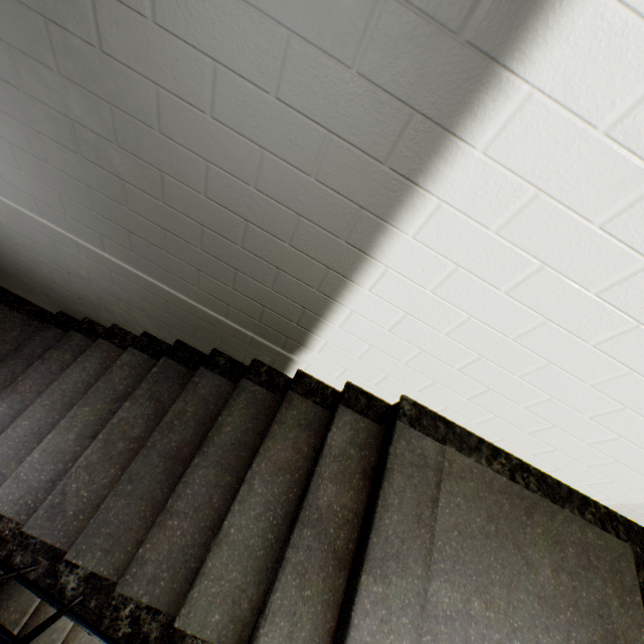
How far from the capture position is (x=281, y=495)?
1745mm

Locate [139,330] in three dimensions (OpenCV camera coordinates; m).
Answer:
(-1.51, 0.07, 2.66)

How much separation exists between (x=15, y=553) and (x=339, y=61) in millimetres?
2607

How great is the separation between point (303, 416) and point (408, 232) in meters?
1.32

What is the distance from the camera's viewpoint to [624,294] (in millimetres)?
1030

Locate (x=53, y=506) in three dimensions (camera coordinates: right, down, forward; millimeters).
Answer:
(-1492, 1028, 1792)

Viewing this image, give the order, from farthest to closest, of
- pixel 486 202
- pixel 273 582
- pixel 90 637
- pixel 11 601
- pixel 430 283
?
pixel 90 637 > pixel 11 601 > pixel 273 582 > pixel 430 283 > pixel 486 202

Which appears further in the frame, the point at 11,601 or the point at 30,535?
the point at 11,601

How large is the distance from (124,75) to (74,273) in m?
1.71

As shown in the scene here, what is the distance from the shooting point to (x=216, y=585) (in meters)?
1.47

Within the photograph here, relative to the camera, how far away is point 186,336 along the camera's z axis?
242 centimetres

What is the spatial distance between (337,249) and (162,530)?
5.40ft

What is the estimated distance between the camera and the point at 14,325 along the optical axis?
293 cm

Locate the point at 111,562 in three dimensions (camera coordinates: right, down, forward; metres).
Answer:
(-1.07, 1.22, 1.64)

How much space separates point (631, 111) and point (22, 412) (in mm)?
3516

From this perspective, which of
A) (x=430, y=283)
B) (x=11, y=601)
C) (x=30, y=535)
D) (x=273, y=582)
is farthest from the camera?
(x=11, y=601)

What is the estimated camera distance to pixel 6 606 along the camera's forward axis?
2449mm

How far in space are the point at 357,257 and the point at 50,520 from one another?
216 centimetres

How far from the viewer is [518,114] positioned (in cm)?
80

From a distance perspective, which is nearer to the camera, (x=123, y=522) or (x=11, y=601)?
(x=123, y=522)

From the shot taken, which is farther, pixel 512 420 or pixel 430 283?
pixel 512 420

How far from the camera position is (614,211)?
877 millimetres

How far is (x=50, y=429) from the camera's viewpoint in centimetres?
223
